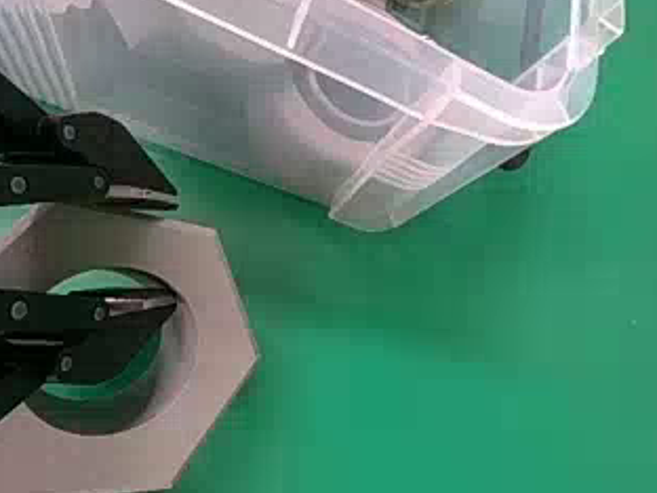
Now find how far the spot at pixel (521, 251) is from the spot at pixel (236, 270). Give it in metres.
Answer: Roughly 0.190 metres in a straight line.
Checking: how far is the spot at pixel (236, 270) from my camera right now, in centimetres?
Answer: Maybe 24.0 centimetres.
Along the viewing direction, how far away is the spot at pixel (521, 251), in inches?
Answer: The camera is 11.9 inches from the spot at pixel (521, 251).
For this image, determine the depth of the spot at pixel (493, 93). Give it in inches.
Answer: It's 5.4 inches away.
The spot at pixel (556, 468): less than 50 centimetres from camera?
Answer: Yes
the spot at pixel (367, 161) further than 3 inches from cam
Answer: Yes
